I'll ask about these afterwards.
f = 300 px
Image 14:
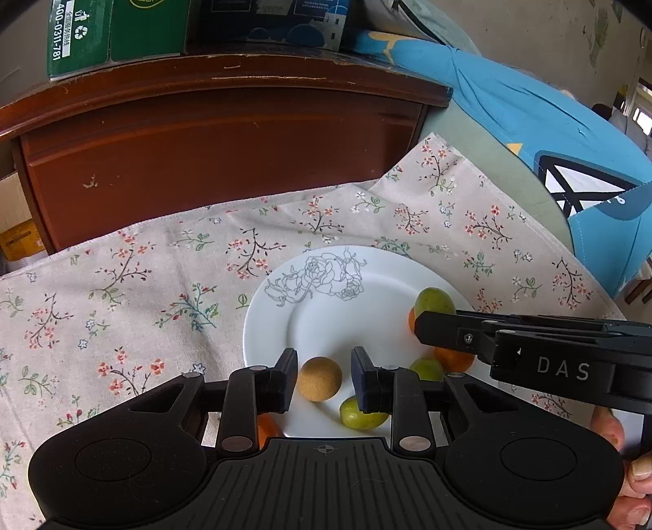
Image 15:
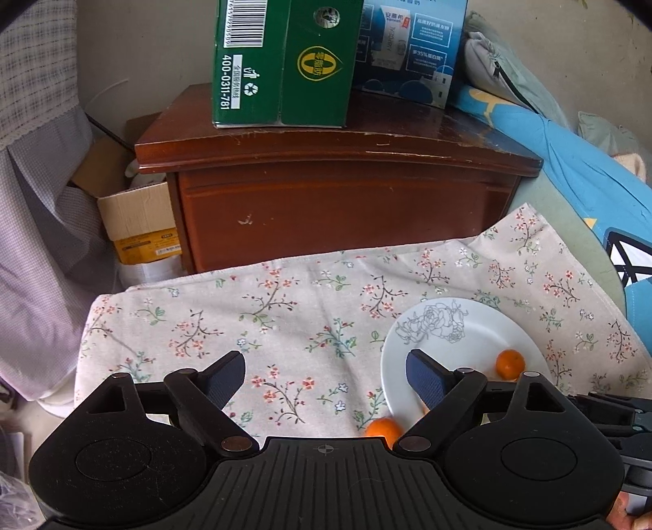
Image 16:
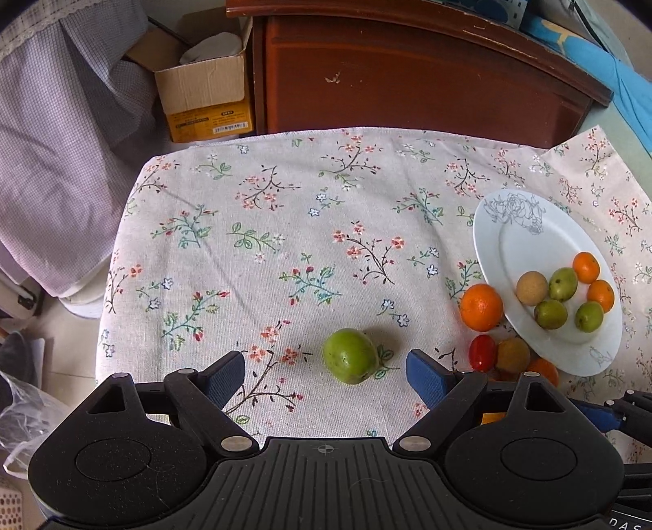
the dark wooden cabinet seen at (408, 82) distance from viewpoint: 25.6 cm.
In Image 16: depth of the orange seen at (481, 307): 18.7 cm.
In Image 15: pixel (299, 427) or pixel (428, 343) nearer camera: Pixel (299, 427).
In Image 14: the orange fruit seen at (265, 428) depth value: 15.3 cm.
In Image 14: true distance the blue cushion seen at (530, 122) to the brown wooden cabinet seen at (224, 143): 31.5 cm.
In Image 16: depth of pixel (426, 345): 19.6 cm.
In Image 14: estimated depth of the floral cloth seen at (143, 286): 22.5 cm.
